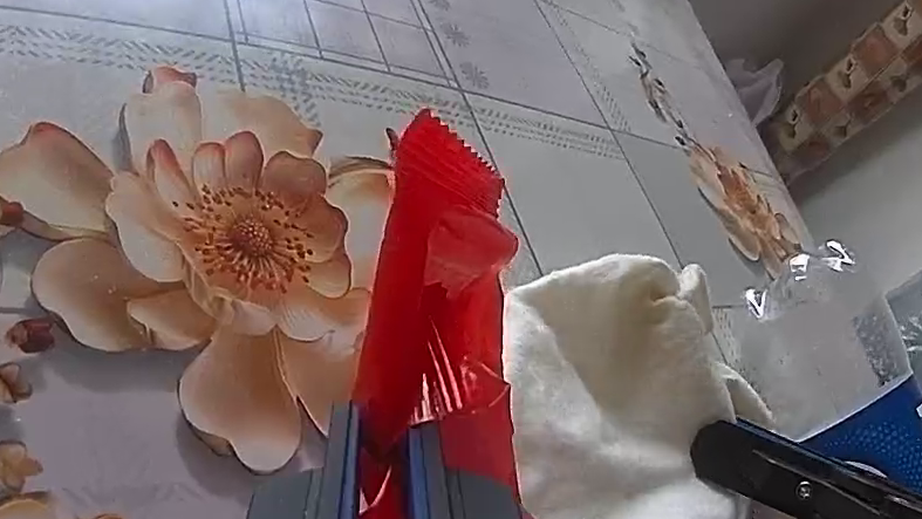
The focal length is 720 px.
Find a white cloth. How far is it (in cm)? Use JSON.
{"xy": [613, 360], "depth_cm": 20.1}
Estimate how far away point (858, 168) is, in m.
1.584
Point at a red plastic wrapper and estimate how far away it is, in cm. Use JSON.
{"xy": [437, 312], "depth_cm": 11.2}
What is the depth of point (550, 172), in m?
0.282
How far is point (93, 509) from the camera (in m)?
0.126
